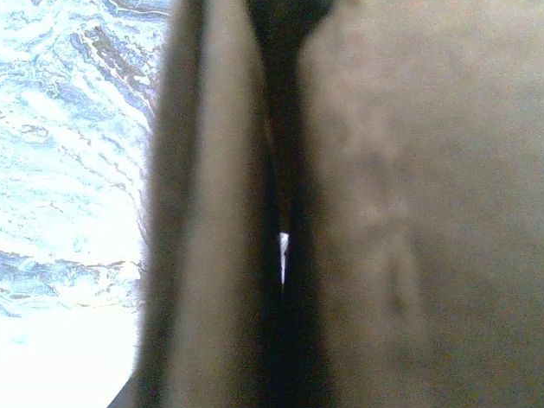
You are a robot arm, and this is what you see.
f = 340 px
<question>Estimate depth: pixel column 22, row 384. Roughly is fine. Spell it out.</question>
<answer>Thirty-one centimetres</answer>
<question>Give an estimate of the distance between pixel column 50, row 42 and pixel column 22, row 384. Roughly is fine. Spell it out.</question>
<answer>Thirty-one centimetres</answer>
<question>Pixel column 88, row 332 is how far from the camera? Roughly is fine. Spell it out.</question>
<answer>Thirty-four centimetres</answer>
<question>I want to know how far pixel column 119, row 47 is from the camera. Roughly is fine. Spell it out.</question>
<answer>Thirty-five centimetres</answer>
